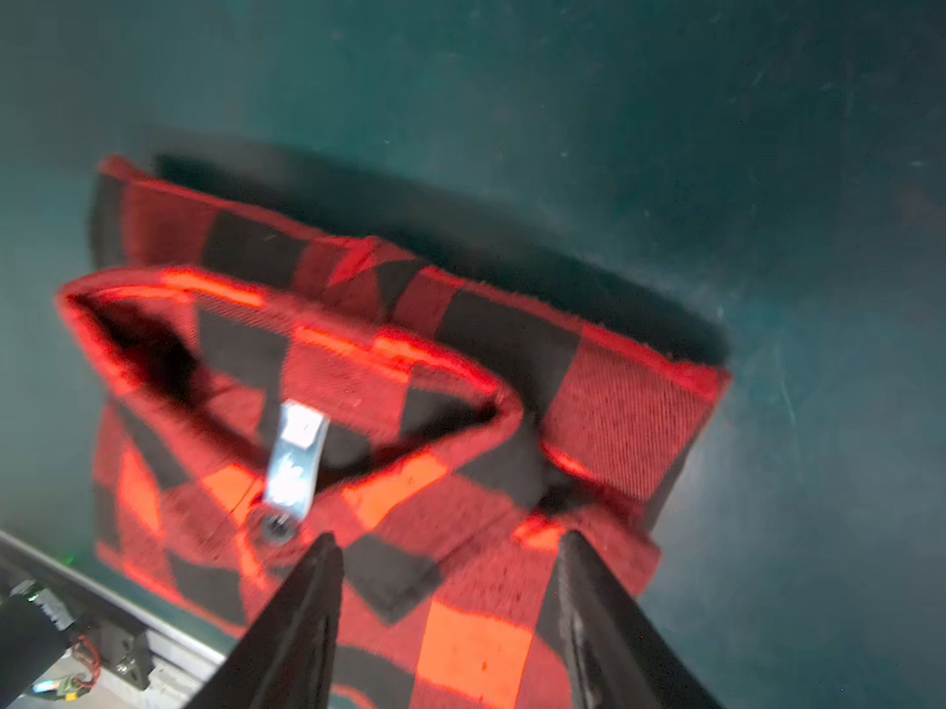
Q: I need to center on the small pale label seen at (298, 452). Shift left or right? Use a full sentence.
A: Relative to my fingers, the small pale label seen at (298, 452) is on my left.
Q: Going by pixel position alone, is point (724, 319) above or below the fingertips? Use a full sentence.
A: In the picture, point (724, 319) is above the fingertips.
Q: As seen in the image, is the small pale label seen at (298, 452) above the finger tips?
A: Yes.
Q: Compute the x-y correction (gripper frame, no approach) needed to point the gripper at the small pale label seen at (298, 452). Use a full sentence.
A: The in-plane displacement from the gripper axis to the small pale label seen at (298, 452) amounts to 0.048 m left and 0.026 m down.
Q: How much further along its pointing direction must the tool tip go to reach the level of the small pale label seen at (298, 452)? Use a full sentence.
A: The approach-axis offset between the TCP and the small pale label seen at (298, 452) is 0.057 m.
